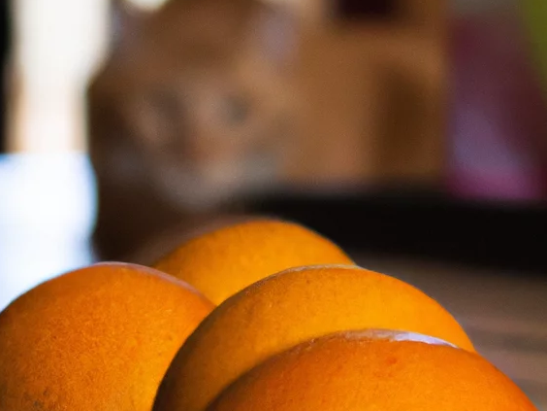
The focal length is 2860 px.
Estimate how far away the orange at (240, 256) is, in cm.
71.9
